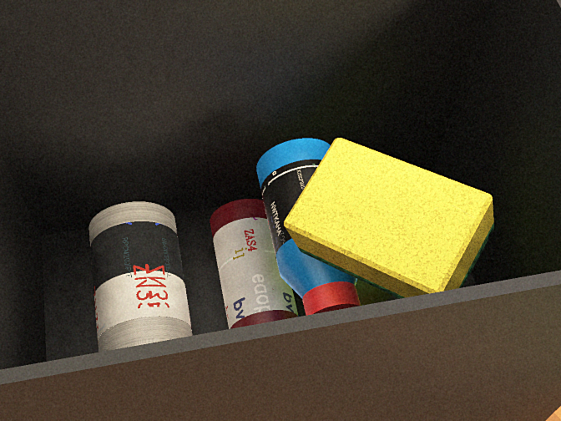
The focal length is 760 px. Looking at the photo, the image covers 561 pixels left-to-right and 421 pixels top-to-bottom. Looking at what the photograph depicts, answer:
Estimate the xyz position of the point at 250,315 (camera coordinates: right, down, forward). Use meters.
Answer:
(-0.018, 0.063, 0.458)

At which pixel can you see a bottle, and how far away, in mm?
[137, 276], 454 mm

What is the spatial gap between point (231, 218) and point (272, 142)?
57 millimetres

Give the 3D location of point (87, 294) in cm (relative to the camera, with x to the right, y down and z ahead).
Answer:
(-13.1, 5.7, 51.1)

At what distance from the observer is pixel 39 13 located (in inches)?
14.59

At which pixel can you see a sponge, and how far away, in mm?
(390, 222), 361 mm

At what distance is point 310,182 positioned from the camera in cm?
38.3

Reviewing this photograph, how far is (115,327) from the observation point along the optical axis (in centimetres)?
44.1

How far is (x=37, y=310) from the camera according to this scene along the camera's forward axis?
48.5 cm

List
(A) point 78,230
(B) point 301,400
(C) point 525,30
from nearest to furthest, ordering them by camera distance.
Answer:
(B) point 301,400, (C) point 525,30, (A) point 78,230

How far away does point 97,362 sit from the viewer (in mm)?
259

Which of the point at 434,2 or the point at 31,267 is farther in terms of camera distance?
the point at 31,267

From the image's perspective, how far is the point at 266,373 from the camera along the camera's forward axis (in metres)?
0.296

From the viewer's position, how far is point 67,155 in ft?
1.530

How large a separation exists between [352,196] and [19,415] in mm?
182

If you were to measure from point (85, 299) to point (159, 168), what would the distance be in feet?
0.337

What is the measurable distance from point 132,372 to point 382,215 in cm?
15.0

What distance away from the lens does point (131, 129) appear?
0.458 meters
